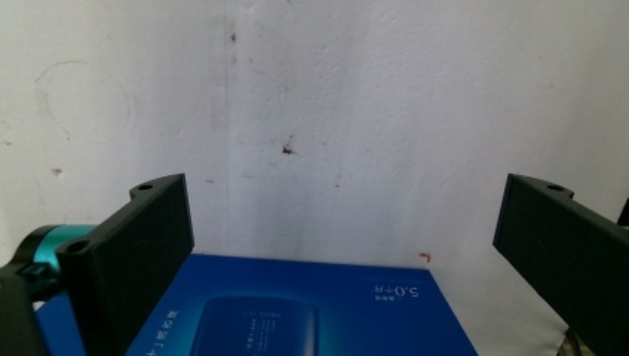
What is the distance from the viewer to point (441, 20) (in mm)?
193

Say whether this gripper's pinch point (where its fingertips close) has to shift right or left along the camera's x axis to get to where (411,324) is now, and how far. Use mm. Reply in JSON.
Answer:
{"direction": "right", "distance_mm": 50}

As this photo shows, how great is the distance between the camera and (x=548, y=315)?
0.28 metres

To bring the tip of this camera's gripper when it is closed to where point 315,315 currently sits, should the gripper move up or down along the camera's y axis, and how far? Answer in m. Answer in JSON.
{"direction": "down", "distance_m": 0.075}

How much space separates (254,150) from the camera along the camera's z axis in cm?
21.6

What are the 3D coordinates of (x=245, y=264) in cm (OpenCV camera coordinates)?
(-5.1, 6.3, 23.6)

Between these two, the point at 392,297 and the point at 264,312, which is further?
the point at 392,297

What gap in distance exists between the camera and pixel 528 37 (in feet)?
0.65

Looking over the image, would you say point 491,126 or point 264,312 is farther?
point 491,126

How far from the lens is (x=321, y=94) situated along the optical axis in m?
0.20

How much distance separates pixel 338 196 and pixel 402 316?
8.8 centimetres

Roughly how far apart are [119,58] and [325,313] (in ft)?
0.65

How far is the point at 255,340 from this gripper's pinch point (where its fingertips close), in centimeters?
10.7

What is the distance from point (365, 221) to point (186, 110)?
0.476 ft

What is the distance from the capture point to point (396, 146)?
21.9 cm

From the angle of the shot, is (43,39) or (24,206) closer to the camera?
(43,39)

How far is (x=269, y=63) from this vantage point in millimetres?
197

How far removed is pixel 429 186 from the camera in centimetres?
23.1

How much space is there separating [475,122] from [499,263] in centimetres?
12.0

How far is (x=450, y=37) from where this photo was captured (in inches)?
7.74

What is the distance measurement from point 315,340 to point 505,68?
0.663ft

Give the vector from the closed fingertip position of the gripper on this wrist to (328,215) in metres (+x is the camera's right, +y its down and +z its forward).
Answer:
(0.000, 0.020, 0.122)

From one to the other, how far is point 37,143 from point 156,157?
0.07 m

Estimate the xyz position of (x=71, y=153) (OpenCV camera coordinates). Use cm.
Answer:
(-16.1, -1.6, 21.1)

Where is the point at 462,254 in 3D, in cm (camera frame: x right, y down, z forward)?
(11.6, 6.0, 25.2)
